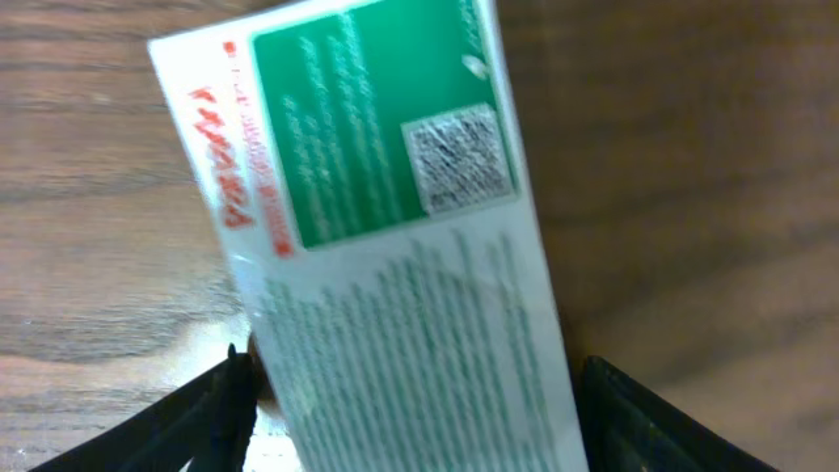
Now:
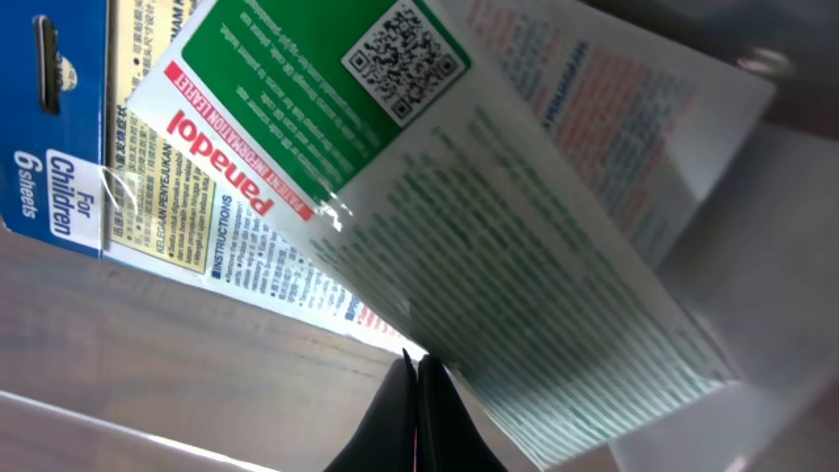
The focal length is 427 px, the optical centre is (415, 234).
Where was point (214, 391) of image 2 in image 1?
out of view
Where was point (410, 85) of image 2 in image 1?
moved
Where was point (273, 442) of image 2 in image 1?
out of view
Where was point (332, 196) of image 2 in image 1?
moved
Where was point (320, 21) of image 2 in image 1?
moved
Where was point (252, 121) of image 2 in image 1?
moved
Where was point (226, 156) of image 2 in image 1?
moved
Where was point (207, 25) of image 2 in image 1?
moved
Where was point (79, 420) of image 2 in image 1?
out of view
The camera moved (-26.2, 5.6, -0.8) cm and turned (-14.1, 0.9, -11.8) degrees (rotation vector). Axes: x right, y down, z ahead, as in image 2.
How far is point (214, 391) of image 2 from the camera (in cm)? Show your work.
Same point in image 1: out of view, so can't triangulate
Depth by eye ≈ 17.7 cm
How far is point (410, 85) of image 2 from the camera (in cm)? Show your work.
Same point in image 1: it moved, so can't triangulate
Depth by eye ≈ 7.1 cm
